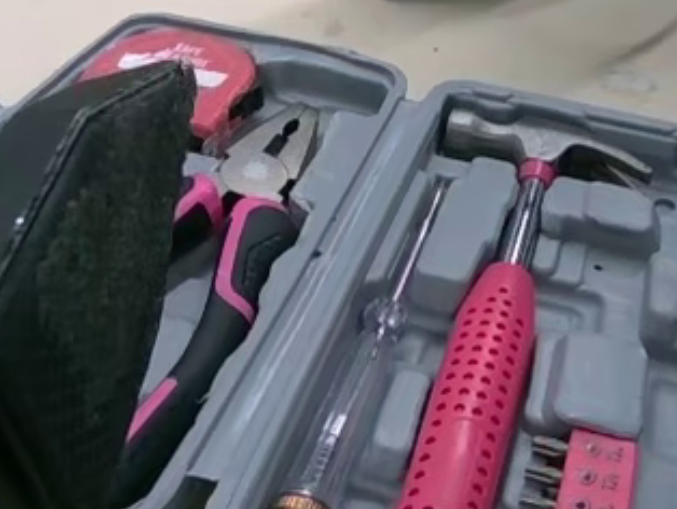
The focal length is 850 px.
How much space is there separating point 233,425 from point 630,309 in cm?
11.7

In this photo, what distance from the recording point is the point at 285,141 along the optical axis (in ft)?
0.92

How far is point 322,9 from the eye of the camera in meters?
0.39

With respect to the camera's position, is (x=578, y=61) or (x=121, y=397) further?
(x=578, y=61)

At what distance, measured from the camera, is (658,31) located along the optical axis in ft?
1.23

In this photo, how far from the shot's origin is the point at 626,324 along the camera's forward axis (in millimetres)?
235

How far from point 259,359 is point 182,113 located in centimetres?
12.2

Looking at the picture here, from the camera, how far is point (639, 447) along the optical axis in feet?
0.69

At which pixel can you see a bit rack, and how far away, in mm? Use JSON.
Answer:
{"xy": [572, 497], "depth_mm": 187}

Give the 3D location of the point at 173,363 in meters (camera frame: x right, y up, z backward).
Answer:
(-0.041, -0.027, -0.227)

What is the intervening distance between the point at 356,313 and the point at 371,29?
188 millimetres

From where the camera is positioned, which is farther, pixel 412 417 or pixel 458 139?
pixel 458 139

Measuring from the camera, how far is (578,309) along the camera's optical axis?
0.25 meters

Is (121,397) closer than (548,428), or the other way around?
(121,397)

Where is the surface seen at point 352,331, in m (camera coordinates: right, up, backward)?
(0.004, -0.020, -0.227)

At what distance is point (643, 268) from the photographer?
251 mm

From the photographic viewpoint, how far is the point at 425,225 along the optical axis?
10.11 inches

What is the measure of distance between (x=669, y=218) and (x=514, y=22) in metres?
0.15
